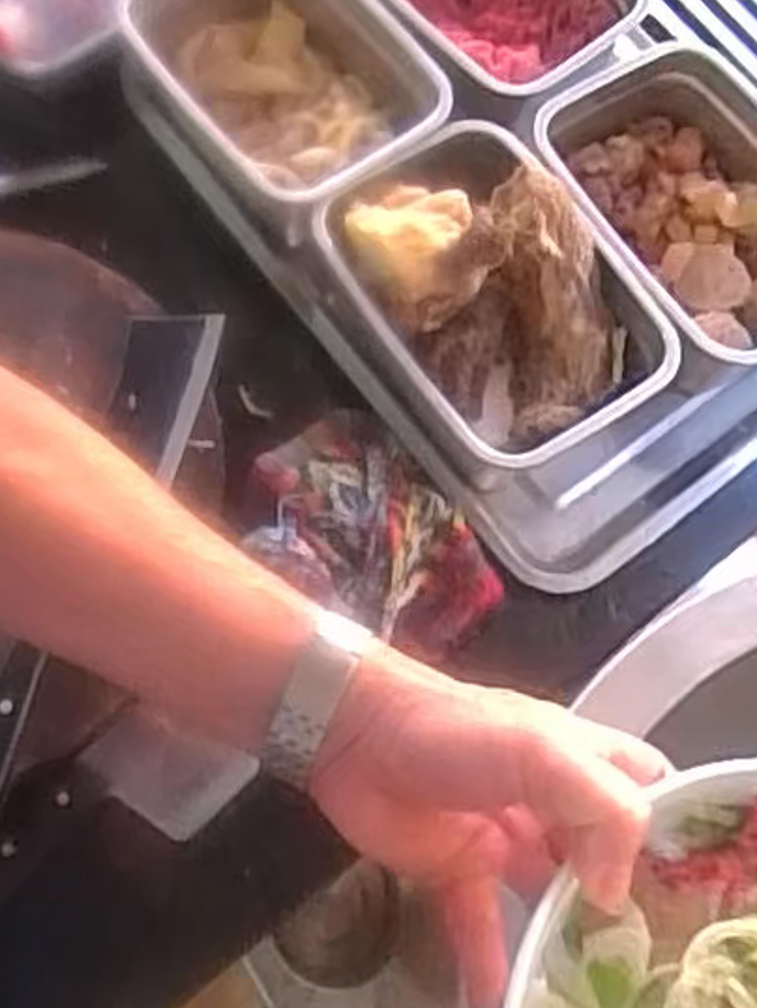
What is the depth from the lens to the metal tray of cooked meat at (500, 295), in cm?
70.7
